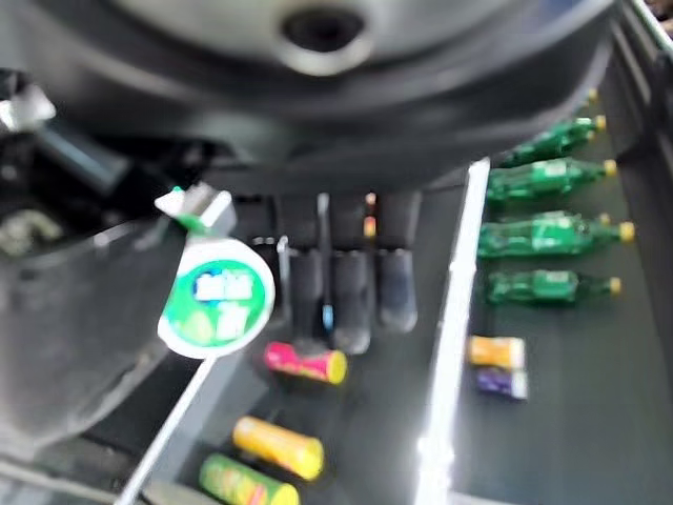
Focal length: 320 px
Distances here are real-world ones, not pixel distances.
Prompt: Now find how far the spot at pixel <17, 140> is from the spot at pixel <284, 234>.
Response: About 0.08 m.

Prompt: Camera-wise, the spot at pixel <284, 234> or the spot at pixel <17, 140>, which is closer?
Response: The spot at pixel <17, 140>.

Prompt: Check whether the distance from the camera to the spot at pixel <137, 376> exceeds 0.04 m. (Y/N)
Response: Y.

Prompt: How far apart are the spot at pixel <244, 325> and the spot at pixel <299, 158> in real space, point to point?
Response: About 0.08 m.

